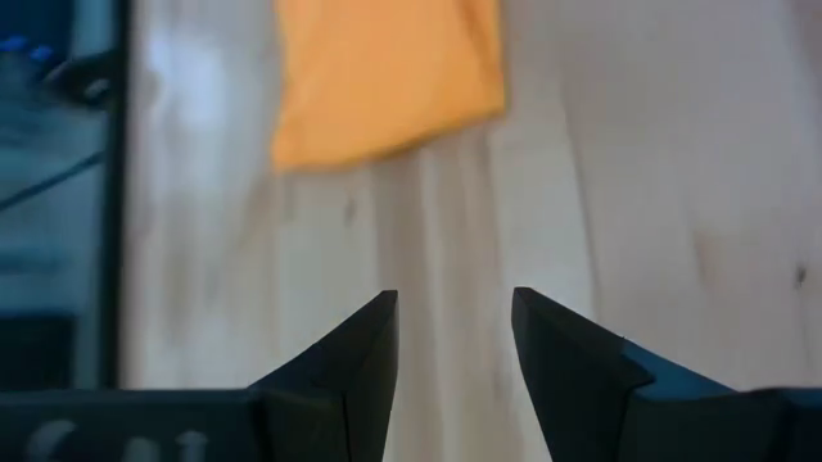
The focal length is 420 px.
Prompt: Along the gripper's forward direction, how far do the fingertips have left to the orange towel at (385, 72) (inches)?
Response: 7.8 in.

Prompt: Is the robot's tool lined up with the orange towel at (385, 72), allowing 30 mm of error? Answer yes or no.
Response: No.

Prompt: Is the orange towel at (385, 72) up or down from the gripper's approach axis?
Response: Up.

